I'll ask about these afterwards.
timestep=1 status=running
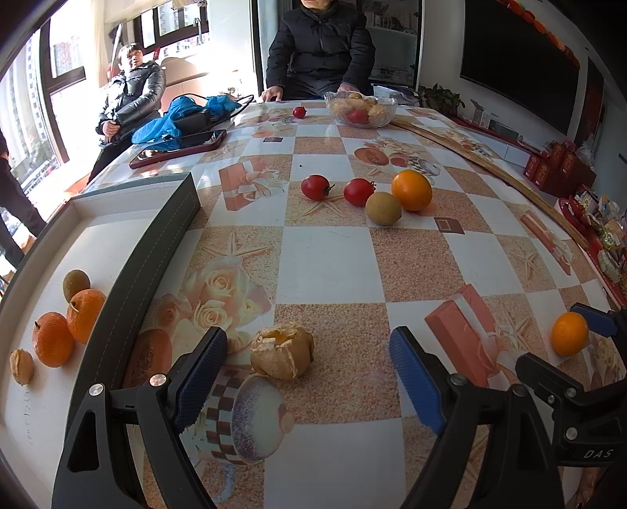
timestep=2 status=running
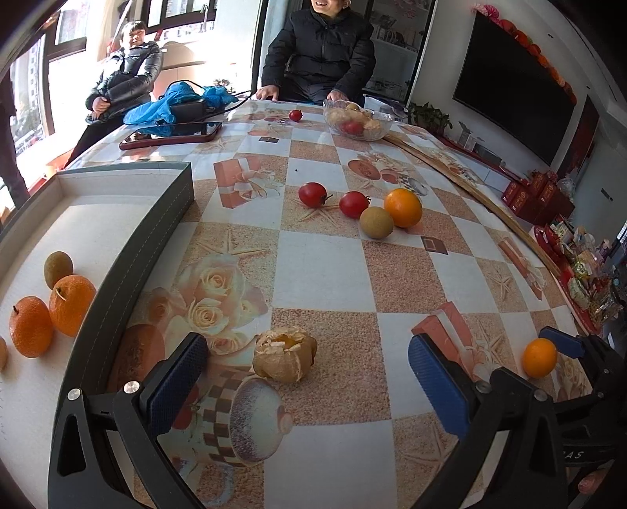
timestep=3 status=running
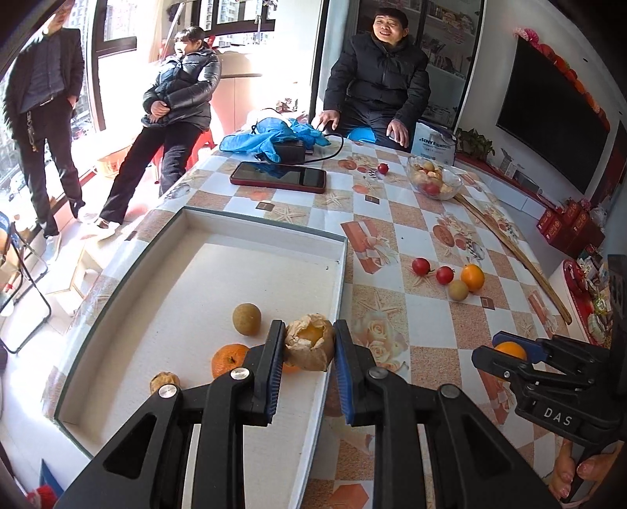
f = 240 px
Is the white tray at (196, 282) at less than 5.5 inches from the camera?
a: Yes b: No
b

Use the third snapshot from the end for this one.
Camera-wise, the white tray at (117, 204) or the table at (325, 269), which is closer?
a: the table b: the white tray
a

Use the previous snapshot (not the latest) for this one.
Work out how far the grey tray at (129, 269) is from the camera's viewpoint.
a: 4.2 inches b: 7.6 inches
a

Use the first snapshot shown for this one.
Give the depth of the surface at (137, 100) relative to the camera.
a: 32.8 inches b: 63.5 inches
a

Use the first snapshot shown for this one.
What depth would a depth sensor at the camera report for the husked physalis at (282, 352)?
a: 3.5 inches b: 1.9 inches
a

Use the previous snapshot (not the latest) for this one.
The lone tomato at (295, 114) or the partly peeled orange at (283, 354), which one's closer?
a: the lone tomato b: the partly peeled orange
b

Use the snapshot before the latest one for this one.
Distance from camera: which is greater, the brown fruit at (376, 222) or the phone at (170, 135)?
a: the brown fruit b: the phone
b

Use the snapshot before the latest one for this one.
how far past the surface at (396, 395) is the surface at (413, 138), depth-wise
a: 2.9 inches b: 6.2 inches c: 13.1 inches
c

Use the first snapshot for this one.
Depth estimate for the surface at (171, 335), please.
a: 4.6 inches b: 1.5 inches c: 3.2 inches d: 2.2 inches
a

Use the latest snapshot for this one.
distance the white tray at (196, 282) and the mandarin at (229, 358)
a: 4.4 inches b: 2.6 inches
a

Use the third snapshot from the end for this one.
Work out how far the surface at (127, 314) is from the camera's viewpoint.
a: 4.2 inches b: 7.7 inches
a

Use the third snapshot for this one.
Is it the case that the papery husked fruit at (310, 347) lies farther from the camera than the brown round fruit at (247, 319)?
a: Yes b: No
b

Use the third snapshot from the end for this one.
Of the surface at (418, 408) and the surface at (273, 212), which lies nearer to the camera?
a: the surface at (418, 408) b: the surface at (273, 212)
a

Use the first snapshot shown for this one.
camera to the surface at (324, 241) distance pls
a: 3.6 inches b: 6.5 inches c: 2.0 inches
b

